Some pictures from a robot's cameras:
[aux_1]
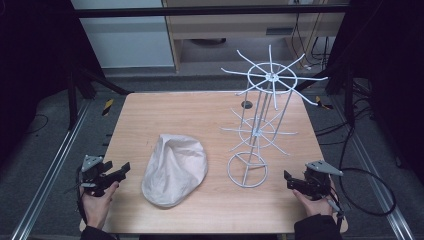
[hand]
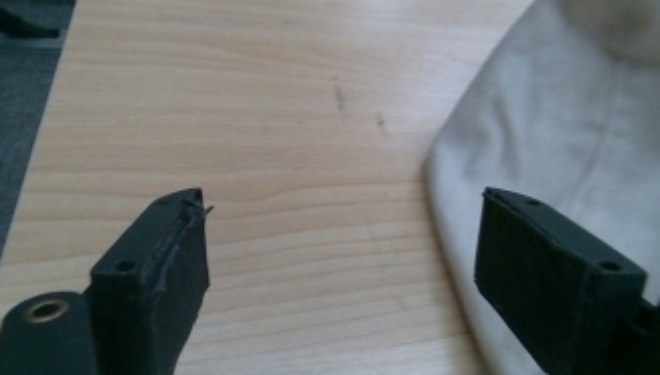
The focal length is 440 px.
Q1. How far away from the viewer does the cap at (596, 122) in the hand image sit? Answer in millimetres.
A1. 190 millimetres

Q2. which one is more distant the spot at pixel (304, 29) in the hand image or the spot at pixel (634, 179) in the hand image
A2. the spot at pixel (304, 29) in the hand image

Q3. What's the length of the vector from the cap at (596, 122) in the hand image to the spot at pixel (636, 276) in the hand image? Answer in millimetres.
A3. 141 millimetres

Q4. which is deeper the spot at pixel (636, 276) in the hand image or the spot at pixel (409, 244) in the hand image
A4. the spot at pixel (409, 244) in the hand image

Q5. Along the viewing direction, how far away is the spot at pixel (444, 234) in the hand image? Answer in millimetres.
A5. 193 millimetres

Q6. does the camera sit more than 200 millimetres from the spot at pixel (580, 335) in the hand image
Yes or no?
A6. no

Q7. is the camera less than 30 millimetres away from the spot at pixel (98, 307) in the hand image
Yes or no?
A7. no

